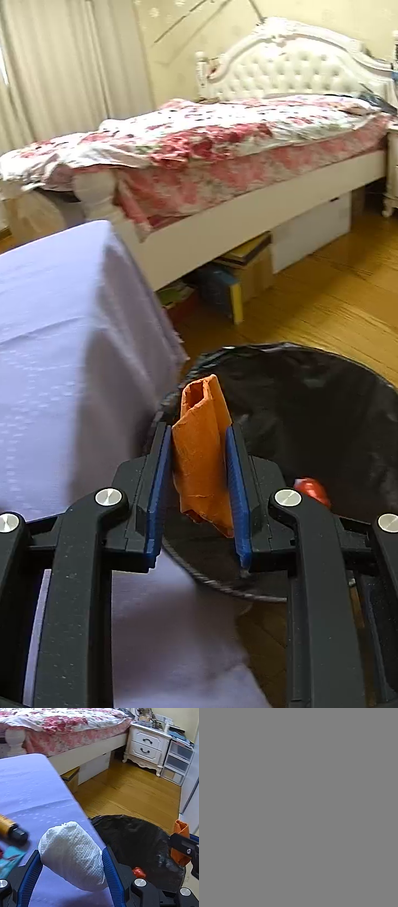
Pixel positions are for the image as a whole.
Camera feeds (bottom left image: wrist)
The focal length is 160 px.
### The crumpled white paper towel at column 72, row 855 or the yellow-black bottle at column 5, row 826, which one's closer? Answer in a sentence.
In the depth comparison of the yellow-black bottle at column 5, row 826 and the crumpled white paper towel at column 72, row 855, the closer one is the crumpled white paper towel.

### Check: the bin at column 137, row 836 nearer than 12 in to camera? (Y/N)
N

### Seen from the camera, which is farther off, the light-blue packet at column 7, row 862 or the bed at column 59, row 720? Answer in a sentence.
Between the bed at column 59, row 720 and the light-blue packet at column 7, row 862, the one that lies farther from the camera is the bed.

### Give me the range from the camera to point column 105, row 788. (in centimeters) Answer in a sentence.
The camera is separated from point column 105, row 788 by 147.2 cm.

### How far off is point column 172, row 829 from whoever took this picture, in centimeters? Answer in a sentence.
Seen from the camera, point column 172, row 829 lies at a depth of 118.7 cm.

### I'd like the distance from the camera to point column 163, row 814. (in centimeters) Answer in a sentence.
From where the picture was taken, point column 163, row 814 is about 133.1 cm away.

